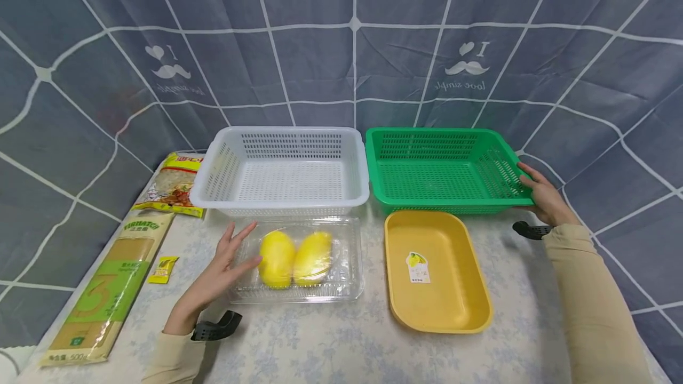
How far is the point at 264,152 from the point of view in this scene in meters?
0.670

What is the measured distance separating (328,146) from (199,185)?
31.8cm

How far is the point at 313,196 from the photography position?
0.609 meters

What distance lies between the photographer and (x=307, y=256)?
1.507 feet

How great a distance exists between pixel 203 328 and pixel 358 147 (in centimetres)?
46.8

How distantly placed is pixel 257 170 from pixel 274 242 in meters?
0.271

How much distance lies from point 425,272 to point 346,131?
0.405 meters

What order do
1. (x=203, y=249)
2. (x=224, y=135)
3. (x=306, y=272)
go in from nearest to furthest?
(x=306, y=272) < (x=203, y=249) < (x=224, y=135)

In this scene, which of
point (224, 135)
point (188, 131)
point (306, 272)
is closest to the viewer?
point (306, 272)

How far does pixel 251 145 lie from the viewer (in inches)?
25.68

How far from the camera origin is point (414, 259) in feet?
1.673

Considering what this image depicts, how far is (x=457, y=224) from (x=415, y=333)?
0.785ft

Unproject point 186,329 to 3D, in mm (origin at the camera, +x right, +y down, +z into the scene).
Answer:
(-214, 207, 340)

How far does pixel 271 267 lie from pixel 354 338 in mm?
194

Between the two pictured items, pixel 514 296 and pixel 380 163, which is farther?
pixel 380 163

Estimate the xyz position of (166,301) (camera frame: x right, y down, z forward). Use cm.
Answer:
(-31.9, 21.9, 45.0)

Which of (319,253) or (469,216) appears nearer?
(319,253)

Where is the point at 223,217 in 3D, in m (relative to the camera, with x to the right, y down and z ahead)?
(-0.274, 0.065, 0.566)

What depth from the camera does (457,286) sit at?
481 millimetres

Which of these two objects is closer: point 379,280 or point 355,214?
point 379,280

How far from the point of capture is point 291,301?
451 millimetres

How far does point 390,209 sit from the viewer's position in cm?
58.9

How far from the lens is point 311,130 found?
629 millimetres
